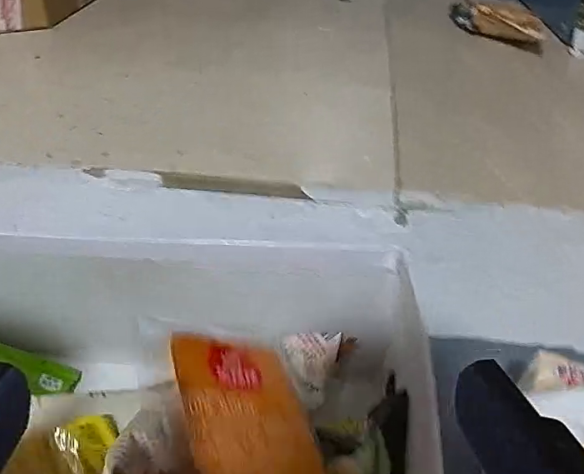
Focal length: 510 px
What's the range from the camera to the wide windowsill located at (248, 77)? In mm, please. 412
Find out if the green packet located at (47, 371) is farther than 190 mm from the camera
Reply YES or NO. YES.
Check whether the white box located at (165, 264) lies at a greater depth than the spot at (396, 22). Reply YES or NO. NO.
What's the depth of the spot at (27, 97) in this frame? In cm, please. 40.0
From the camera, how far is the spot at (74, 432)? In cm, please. 23.6
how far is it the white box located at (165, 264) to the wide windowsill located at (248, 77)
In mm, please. 207
